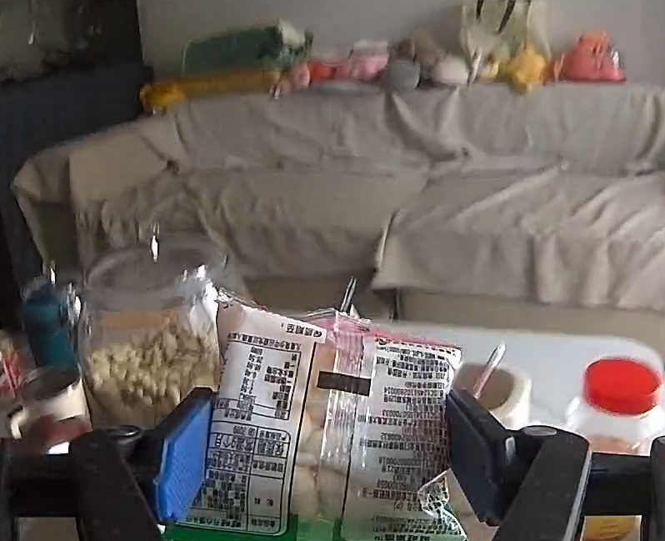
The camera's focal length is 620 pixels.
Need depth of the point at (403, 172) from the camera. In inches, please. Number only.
80.2
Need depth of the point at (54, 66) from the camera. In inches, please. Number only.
87.1
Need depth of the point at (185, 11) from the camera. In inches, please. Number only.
98.5
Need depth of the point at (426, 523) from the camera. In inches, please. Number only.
4.9
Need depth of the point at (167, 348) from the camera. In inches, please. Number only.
33.0
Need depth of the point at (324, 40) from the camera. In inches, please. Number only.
91.6
